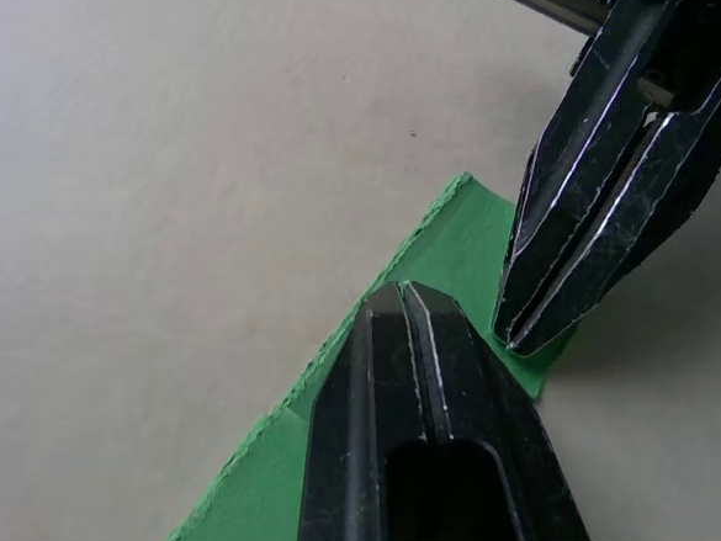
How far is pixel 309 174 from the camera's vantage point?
125 mm

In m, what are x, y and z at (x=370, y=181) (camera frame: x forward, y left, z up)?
(0.125, -0.003, 0.023)

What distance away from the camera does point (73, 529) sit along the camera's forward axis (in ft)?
0.27

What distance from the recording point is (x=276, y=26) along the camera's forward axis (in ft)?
0.49

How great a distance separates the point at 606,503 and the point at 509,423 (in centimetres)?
4.8

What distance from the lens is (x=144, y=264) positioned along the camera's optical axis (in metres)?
0.11

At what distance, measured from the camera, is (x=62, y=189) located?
0.378 ft

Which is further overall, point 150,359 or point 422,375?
point 150,359

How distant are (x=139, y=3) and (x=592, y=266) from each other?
151 mm

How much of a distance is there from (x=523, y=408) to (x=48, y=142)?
0.415 ft

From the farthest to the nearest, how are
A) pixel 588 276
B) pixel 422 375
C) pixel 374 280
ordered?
pixel 374 280, pixel 588 276, pixel 422 375

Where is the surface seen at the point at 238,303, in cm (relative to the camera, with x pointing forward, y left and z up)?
(10.5, 2.6, -0.7)

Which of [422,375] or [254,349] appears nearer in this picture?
[422,375]

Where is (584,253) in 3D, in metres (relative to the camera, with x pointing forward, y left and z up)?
(0.089, -0.042, 0.003)

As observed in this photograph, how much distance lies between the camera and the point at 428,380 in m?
0.07

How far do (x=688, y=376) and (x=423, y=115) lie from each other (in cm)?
9.3

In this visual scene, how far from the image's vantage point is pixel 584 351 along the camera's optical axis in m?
0.10

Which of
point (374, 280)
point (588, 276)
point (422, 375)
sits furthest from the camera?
point (374, 280)

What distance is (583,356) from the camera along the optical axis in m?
0.10

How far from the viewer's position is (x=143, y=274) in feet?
0.35

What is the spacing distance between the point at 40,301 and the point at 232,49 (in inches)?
3.51

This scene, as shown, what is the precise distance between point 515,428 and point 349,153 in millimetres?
88

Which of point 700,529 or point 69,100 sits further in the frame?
point 69,100
